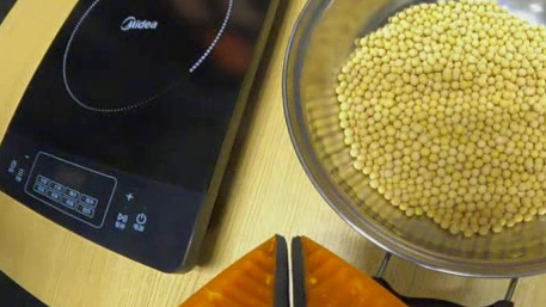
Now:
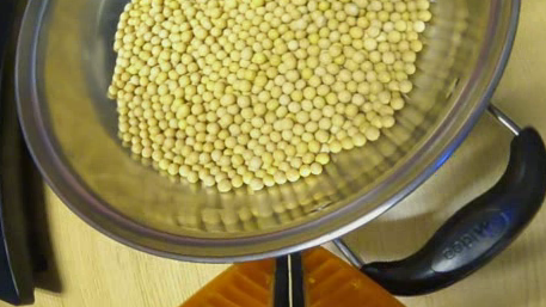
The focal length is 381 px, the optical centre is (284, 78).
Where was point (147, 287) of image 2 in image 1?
hidden
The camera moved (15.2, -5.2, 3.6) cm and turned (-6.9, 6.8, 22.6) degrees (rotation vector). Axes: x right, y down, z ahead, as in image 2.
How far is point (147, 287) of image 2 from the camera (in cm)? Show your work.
Match in image 1: hidden, so can't triangulate
Depth ≈ 20.3 cm
